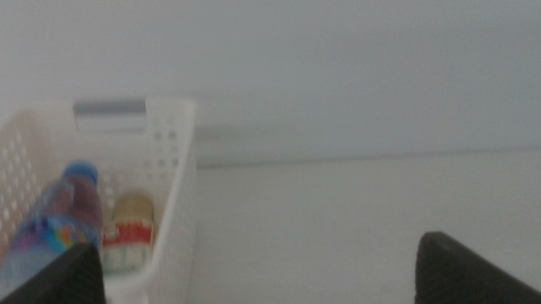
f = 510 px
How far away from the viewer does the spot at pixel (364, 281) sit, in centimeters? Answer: 46.7 cm
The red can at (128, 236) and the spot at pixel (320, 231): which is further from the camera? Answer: The spot at pixel (320, 231)
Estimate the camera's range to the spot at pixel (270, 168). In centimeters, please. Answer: 64.0 cm
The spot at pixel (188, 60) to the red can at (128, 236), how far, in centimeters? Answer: 23.7 cm
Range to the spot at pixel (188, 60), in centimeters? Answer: 59.7 cm
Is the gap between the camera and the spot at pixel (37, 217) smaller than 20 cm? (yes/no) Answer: No
